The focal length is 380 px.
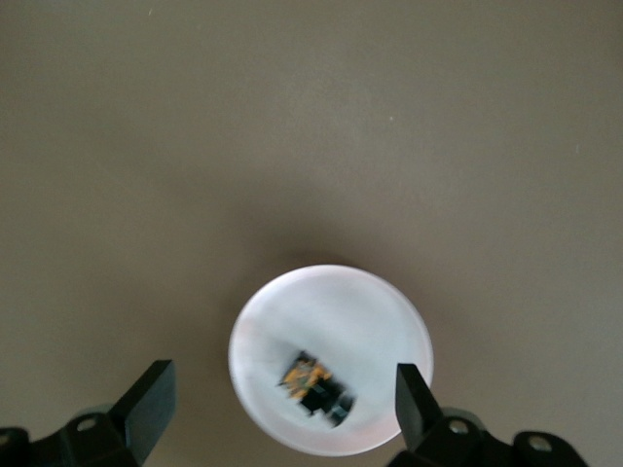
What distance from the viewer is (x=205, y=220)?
35.8cm

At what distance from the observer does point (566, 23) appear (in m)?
0.306

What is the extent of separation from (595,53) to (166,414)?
0.396 metres

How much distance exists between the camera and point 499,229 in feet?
1.086

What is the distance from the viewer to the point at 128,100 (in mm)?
351

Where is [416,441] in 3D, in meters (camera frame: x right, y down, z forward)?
(0.032, 0.064, 0.116)

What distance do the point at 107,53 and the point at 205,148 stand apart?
5.04 inches

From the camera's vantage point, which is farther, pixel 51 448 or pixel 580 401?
pixel 580 401

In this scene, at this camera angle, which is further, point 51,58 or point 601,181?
point 51,58

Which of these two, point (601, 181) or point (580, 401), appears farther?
point (580, 401)

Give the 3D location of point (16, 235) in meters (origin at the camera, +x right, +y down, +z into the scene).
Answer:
(-0.303, 0.001, 0.380)

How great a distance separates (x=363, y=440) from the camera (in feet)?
1.167

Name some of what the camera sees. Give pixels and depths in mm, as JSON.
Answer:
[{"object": "plate", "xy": [341, 301], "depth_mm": 348}]

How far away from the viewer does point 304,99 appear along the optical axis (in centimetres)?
33.5

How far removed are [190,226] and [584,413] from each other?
40.6 centimetres

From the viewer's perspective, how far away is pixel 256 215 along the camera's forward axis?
1.155ft

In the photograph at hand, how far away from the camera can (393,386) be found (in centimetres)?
35.5
